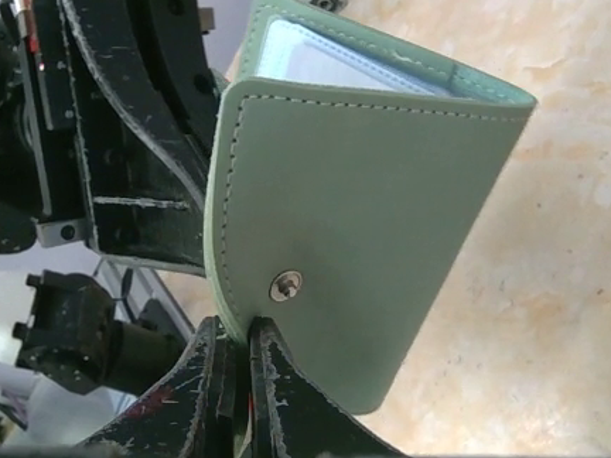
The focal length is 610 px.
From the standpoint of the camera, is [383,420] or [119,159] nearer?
[119,159]

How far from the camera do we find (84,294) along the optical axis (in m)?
0.504

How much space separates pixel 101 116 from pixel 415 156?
130 mm

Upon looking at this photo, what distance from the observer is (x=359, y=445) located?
0.075 metres

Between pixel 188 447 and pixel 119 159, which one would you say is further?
pixel 119 159

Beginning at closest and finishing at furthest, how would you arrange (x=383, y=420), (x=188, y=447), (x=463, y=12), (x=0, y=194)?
(x=188, y=447)
(x=0, y=194)
(x=383, y=420)
(x=463, y=12)

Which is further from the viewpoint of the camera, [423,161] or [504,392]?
[504,392]

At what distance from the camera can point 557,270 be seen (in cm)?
32.7

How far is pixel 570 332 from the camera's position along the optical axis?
1.013 feet

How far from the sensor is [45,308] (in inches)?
19.04

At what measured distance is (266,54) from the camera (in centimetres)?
17.2

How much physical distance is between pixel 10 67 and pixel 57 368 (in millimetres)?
295

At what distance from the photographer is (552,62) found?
385 mm

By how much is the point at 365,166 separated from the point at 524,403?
9.10 inches

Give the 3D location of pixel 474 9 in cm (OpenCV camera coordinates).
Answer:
(12.3, -16.1, 46.1)

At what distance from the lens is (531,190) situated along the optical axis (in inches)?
14.20

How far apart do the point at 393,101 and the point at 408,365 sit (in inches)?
10.98

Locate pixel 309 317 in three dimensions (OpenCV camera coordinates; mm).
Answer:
(1, 21, 144)

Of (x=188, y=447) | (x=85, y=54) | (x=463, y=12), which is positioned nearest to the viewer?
(x=188, y=447)

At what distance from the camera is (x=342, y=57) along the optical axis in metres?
0.154

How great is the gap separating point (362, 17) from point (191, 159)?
0.425 m

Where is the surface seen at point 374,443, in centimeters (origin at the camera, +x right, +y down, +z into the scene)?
(0.8, 2.6, 7.5)

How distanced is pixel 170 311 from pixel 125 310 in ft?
0.250
